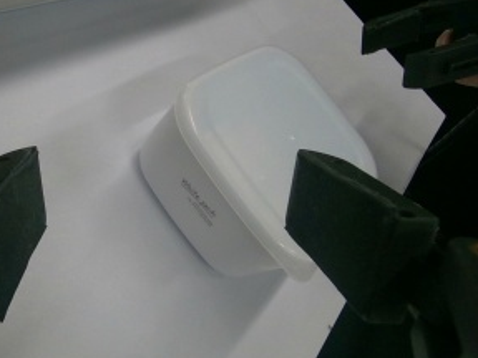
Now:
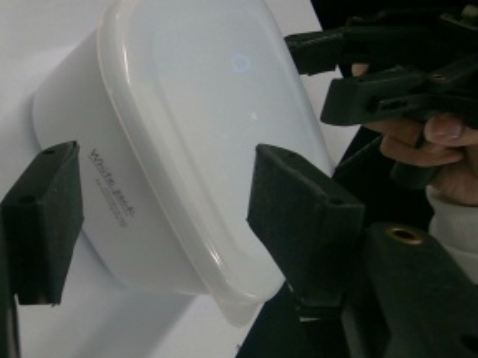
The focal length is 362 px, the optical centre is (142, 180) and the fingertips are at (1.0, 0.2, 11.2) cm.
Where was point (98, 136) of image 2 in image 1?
[184, 169]
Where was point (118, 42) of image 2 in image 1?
[190, 112]
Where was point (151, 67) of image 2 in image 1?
[213, 121]
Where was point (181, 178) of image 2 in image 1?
[243, 184]
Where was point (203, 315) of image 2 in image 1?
[294, 294]
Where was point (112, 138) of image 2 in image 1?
[192, 168]
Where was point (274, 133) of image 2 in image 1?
[317, 146]
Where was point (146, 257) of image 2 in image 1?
[230, 242]
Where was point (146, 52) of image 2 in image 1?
[208, 113]
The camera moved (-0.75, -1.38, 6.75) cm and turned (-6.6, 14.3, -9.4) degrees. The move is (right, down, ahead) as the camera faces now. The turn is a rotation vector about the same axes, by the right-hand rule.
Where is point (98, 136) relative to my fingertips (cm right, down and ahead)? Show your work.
In image 1: (184, 169)
Lens distortion: small, but there's too little parallax to triangulate reliably
Depth by eye ≈ 12.3 cm
Right of the camera = (x − centre x) × depth / focal length = (98 − 142) × 12.3 / 362 = -1.5 cm
Down from the camera = (y − centre y) × depth / focal length = (136 − 180) × 12.3 / 362 = -1.5 cm
From the fingertips = (right, down, depth) − fingertips = (-1.5, -1.5, 12.3) − (1.0, 0.2, 11.2) = (-2.5, -1.7, 1.1) cm
Would closing now pinch that exact spot? no
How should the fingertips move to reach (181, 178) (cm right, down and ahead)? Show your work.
In image 1: (243, 184)
Lens distortion: small
Without the rotation = (243, 184) rotated by (6.6, -14.3, 9.4) degrees = (152, 151)
Shift in x = 152 − 181 = -29 px
Pixels from centre = 152 − 142 = 10 px
Depth = (focal length × move right − pixels from centre × move ahead) / shift = (362 × (-0.75) − 10 × 6.75) / (-29) = (-271.5 − 67.5) / (-29) = -339 / (-29) = 11.7 cm
Right of the camera = (x − centre x) × depth / focal length = (181 − 142) × 11.7 / 362 = 1.3 cm
Down from the camera = (y − centre y) × depth / focal length = (178 − 180) × 11.7 / 362 = -0.1 cm
From the fingertips = (right, down, depth) − fingertips = (1.3, -0.1, 11.7) − (1.0, 0.2, 11.2) = (0.3, -0.3, 0.5) cm
Would closing now pinch that exact spot? maybe
